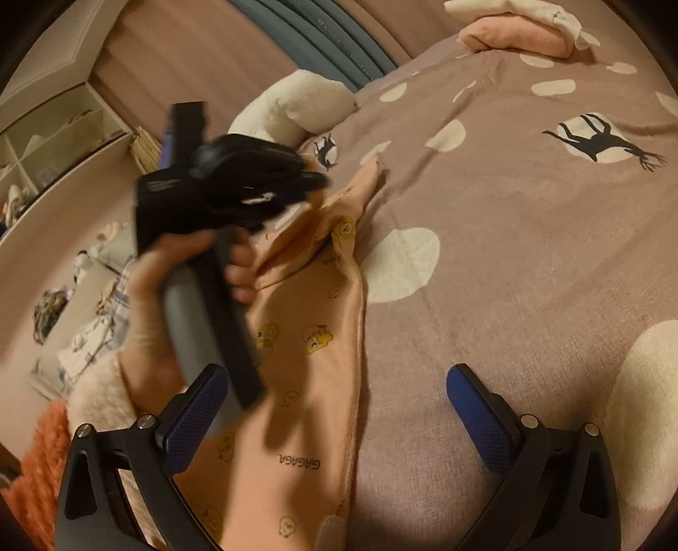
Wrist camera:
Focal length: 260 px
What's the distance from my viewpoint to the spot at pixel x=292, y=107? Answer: 43.5 cm.
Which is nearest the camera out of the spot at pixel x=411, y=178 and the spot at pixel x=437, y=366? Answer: The spot at pixel x=437, y=366.
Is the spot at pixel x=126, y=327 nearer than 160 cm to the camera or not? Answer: Yep.
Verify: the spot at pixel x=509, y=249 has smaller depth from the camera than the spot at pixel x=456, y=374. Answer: Nope.
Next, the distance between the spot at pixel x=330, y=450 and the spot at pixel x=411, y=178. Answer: 22.0 cm.
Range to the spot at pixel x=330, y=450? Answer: 10.1 cm.
